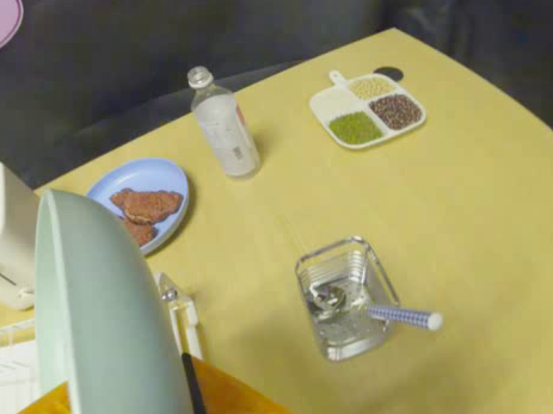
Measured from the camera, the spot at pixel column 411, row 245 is 17.7 inches away.
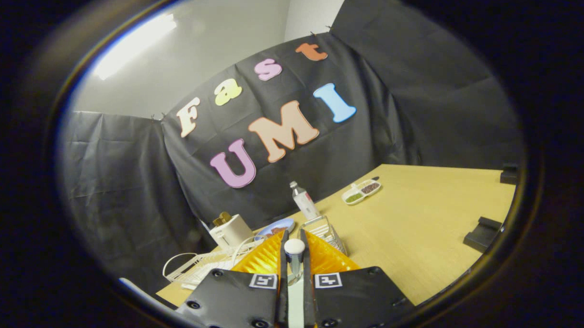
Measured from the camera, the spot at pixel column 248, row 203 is 40.2 inches away.
